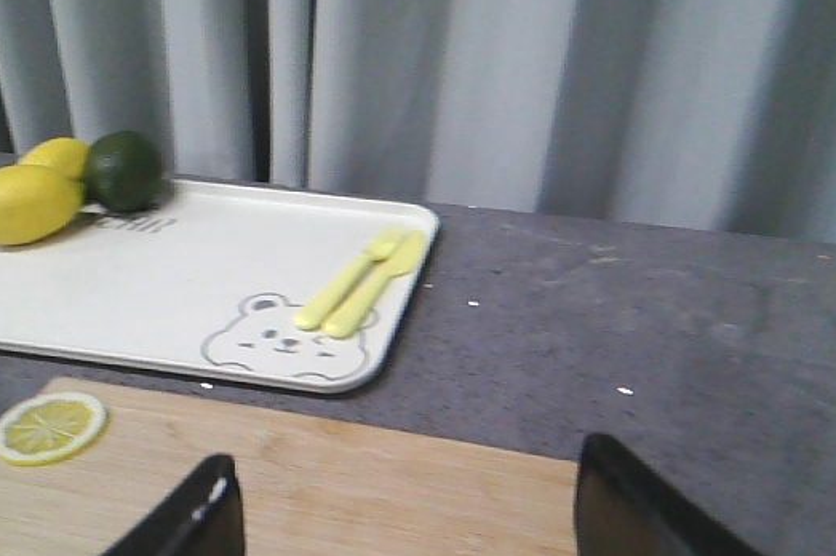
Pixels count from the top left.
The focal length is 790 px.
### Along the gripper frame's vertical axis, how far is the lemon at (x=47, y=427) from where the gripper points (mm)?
Down 156 mm.

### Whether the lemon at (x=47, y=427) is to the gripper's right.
No.

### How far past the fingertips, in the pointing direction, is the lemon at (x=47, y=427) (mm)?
287 mm.

